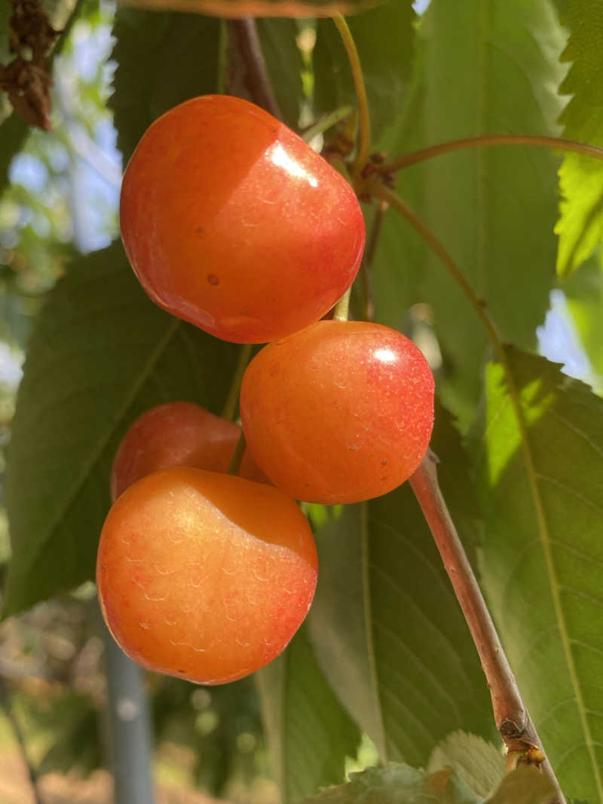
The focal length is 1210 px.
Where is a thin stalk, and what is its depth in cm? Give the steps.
Position in the image: (442, 255)
Edges: (377, 179), (506, 361)
Size in pixels = √((506 − 377)² + (361 − 179)²) = 223 px
Real size ≈ 2.8 cm
Depth = focal length × real size / size in pixels = 1210 × 2.8 / 223 = 15.2 cm
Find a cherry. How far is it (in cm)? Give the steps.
Position in the image: (238, 220)
Edges: (146, 131), (327, 310)
Size in pixels = √((327 − 146)² + (310 − 131)²) = 255 px
Real size ≈ 2.3 cm
Depth = focal length × real size / size in pixels = 1210 × 2.3 / 255 = 10.9 cm
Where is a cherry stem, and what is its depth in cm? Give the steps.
Position in the image: (359, 94)
Edges: (338, 13), (361, 169)
Size in pixels = √((361 − 338)² + (169 − 13)²) = 158 px
Real size ≈ 1.8 cm
Depth = focal length × real size / size in pixels = 1210 × 1.8 / 158 = 13.8 cm
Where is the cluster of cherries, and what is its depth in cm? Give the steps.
Position in the image: (298, 392)
Edges: (221, 682), (269, 115)
Size in pixels = √((269 − 221)² + (682 − 115)²) = 569 px
Real size ≈ 5.2 cm
Depth = focal length × real size / size in pixels = 1210 × 5.2 / 569 = 11.1 cm
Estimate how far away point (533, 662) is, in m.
0.146
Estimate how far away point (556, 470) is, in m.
0.151
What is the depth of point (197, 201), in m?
0.106
